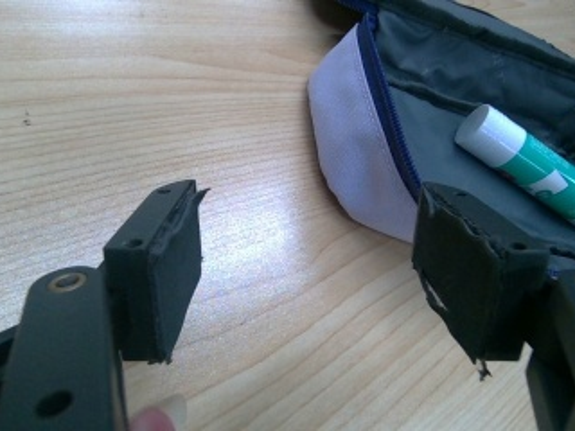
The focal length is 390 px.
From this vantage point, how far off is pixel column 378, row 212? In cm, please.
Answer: Roughly 15.6 centimetres
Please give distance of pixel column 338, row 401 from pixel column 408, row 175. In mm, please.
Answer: Roughly 83 millimetres
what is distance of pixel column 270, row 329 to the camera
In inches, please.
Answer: Roughly 5.4 inches
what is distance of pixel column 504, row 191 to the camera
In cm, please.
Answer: Roughly 21.8 centimetres
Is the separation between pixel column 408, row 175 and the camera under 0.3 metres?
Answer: Yep
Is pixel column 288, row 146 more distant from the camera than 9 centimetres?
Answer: Yep
